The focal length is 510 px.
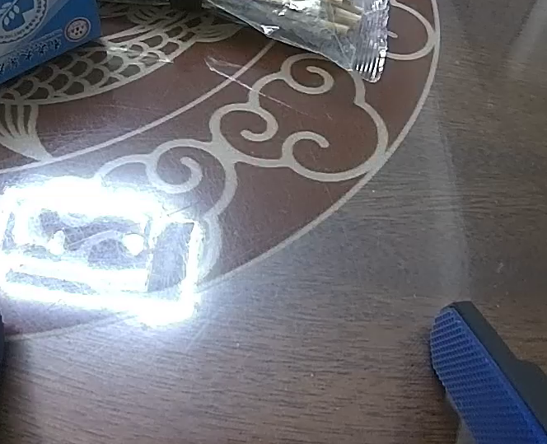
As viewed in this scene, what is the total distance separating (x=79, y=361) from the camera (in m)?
0.110

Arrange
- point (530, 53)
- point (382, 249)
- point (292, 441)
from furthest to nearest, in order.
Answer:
point (530, 53), point (382, 249), point (292, 441)

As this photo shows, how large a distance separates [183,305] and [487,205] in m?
0.091

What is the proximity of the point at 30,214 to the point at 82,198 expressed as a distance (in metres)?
0.015

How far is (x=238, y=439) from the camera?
106 millimetres

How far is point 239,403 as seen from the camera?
0.361 ft

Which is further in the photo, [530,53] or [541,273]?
[530,53]

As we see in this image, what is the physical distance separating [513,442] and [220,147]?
0.108 metres

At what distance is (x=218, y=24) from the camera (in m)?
0.170

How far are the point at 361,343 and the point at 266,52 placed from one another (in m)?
0.100

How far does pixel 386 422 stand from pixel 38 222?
0.102 meters

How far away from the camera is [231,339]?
0.117 m

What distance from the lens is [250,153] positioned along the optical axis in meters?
0.143

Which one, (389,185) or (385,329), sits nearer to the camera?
(385,329)

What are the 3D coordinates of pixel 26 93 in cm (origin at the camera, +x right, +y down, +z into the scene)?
(-7.9, -4.0, 14.6)

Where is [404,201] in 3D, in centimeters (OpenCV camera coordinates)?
(3.7, -0.5, 14.0)

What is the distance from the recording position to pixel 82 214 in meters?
0.128

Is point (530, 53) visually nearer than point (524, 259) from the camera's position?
No

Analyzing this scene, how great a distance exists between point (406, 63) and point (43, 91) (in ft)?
0.408

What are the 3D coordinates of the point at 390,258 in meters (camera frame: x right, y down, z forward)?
(0.031, 0.010, 0.131)

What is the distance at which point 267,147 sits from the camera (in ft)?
0.476

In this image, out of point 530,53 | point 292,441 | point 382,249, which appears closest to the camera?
point 292,441

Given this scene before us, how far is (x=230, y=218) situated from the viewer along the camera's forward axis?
0.434ft
